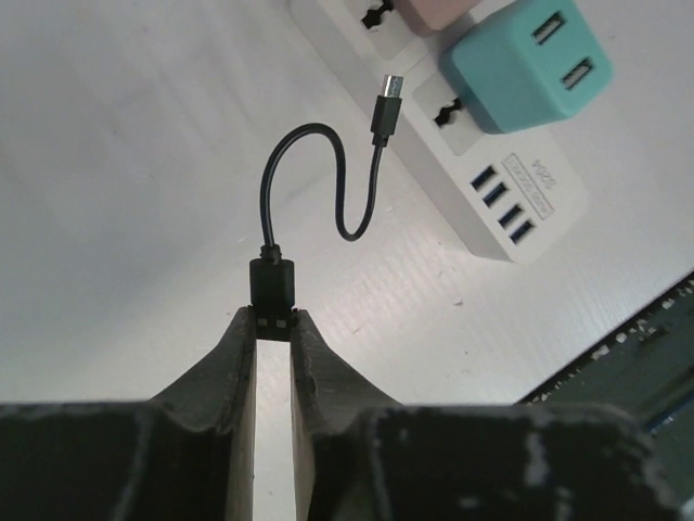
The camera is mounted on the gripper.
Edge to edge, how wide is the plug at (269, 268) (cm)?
1.3cm
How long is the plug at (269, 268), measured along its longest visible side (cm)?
2.7cm
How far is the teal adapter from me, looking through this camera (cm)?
15.1cm
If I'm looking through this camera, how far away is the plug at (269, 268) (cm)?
13.8cm
